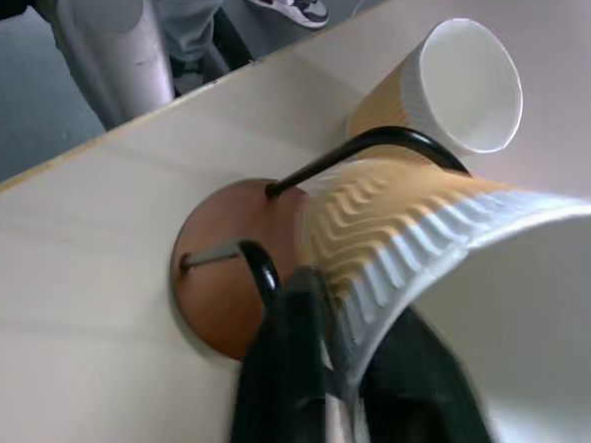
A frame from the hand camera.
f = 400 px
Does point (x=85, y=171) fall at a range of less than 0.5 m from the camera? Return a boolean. True
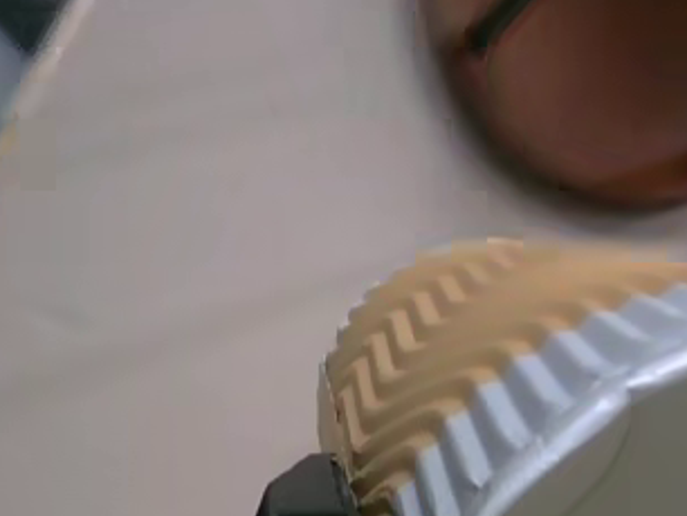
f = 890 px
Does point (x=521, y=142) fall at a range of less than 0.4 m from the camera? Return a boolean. True
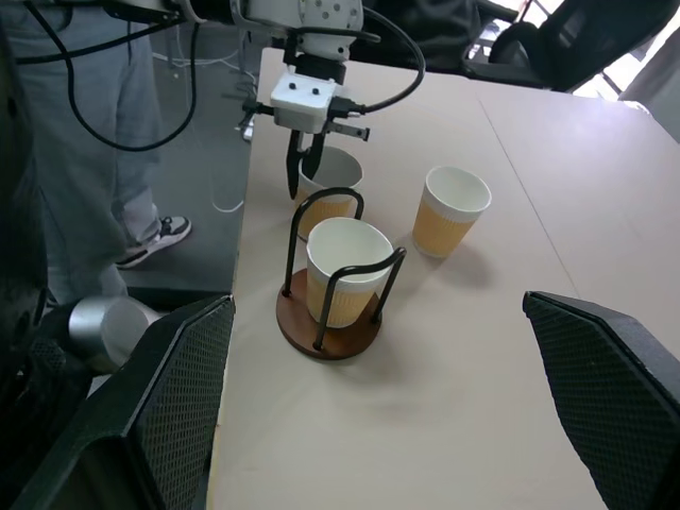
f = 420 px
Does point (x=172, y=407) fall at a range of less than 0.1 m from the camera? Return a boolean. True
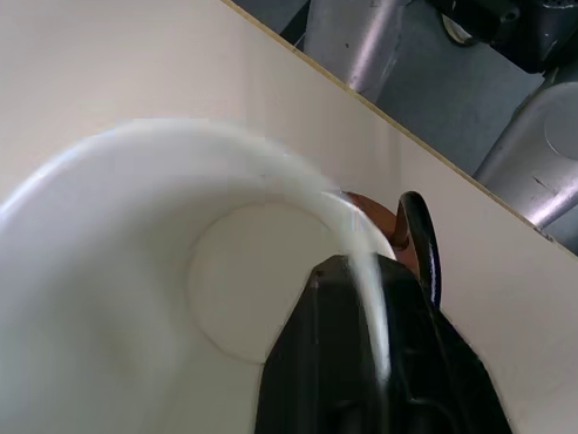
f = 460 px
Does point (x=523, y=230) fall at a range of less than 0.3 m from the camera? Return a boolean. True
